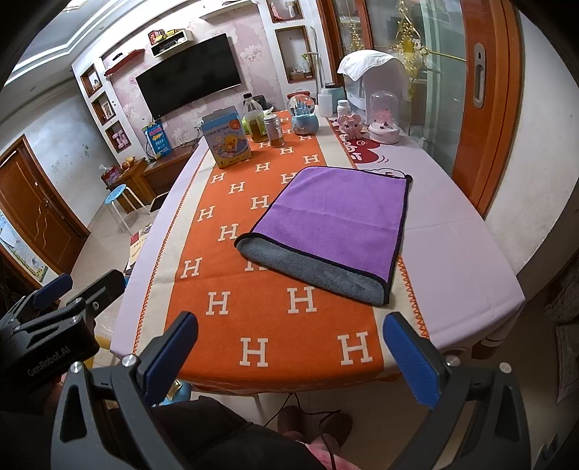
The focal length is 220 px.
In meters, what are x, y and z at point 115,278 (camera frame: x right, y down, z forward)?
(-0.121, 0.020, 0.117)

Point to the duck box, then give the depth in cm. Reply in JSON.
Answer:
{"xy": [226, 141], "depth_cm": 63.4}

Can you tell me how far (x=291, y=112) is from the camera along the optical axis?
70.3cm

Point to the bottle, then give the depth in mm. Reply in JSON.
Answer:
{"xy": [255, 121], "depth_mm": 709}

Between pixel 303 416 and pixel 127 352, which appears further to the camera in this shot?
pixel 303 416

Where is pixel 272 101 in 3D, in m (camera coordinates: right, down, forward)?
(-0.188, -1.567, 1.962)

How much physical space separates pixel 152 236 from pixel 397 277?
2.025 feet

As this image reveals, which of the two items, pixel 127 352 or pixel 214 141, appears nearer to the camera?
pixel 127 352

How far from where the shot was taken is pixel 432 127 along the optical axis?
674mm

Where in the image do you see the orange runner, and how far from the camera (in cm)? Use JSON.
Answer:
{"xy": [275, 325], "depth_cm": 32.9}

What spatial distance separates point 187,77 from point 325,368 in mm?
2596

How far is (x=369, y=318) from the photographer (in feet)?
1.00

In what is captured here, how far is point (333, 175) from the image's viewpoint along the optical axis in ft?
1.75

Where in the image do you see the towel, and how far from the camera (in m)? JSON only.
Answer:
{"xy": [333, 217], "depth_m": 0.442}

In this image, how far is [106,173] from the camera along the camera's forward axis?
181.9 centimetres

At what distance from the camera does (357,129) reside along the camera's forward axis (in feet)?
2.09

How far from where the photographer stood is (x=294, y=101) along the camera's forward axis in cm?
66.4

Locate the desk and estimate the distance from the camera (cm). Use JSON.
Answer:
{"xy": [467, 268], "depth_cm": 30.9}

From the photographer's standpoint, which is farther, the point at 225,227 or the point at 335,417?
the point at 335,417

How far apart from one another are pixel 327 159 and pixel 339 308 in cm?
44.6

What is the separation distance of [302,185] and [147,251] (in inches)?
17.73

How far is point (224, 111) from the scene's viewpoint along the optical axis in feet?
1.90
